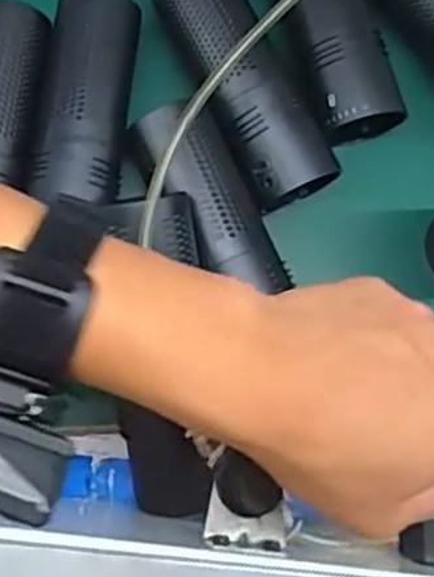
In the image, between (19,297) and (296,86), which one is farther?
(296,86)

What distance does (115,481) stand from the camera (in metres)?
0.474

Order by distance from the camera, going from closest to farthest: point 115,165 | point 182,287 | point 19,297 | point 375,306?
point 19,297, point 182,287, point 375,306, point 115,165

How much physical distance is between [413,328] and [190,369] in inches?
3.43

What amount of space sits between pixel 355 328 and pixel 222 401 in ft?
0.188

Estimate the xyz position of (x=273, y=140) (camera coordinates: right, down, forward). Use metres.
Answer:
(0.033, -0.086, 0.445)

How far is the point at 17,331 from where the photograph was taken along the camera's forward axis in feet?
0.760

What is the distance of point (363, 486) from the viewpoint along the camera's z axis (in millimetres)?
270

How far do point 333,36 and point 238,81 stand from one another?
2.68 inches

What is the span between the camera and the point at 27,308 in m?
0.231

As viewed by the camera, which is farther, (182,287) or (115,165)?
(115,165)

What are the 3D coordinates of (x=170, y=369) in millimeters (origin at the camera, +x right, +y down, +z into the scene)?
(-15, 25, 246)

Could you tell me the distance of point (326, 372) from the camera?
26.3cm

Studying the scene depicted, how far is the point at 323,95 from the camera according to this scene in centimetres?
46.0

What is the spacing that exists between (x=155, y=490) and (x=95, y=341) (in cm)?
24.1

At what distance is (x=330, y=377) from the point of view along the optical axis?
0.262 m

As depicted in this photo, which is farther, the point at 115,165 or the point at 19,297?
the point at 115,165

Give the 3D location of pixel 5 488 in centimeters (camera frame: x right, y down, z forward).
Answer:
(-6.6, 6.1, 24.7)

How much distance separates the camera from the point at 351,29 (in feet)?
1.522

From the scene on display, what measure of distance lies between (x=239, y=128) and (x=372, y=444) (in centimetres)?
23.7

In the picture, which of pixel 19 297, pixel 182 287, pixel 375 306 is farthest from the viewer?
pixel 375 306

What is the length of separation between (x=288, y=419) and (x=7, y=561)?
12.8 centimetres

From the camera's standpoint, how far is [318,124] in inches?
17.72
